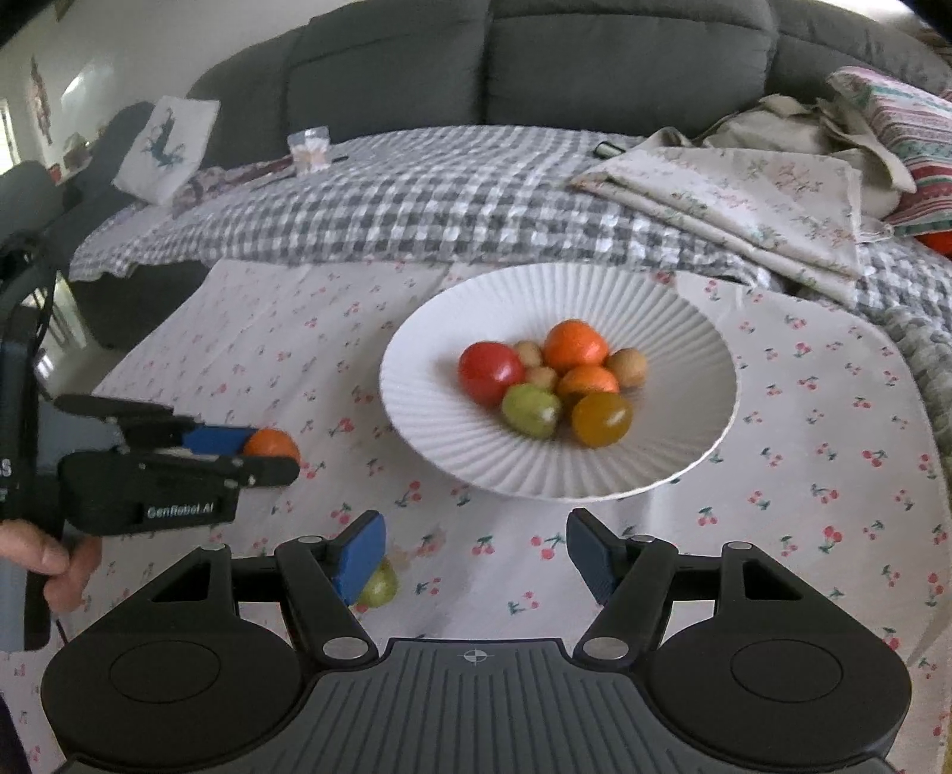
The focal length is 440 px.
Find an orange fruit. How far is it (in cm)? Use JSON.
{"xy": [573, 342], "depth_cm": 26.4}
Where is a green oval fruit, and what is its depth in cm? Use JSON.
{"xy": [381, 587], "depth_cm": 19.2}
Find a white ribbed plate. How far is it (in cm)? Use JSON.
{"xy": [685, 406], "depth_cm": 23.4}
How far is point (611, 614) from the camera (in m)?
0.07
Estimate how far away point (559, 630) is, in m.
0.18
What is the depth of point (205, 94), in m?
0.98
